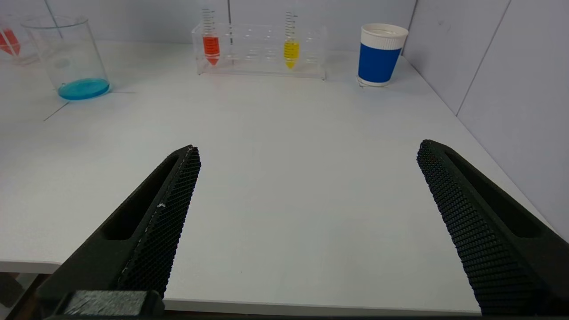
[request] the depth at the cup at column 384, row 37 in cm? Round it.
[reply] roughly 45cm
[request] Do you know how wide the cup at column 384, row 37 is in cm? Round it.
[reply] roughly 6cm
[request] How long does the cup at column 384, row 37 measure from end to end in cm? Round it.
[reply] roughly 11cm
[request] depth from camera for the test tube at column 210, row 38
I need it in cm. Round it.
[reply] roughly 51cm
